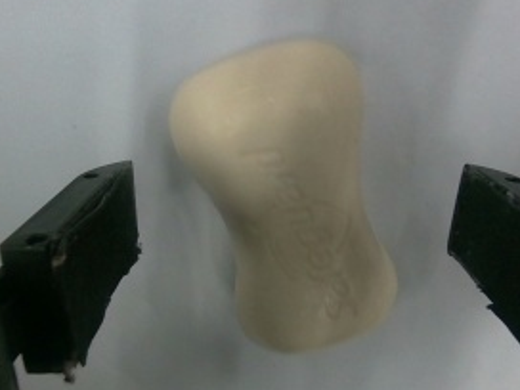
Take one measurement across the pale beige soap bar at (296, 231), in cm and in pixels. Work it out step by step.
True size ≈ 8.7 cm
Opposite edges: (252, 52), (325, 345)
Size in the image = √((325 − 252)² + (345 − 52)²) = 302 px
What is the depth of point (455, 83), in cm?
13.2
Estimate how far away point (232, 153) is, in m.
0.103
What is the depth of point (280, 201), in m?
0.104
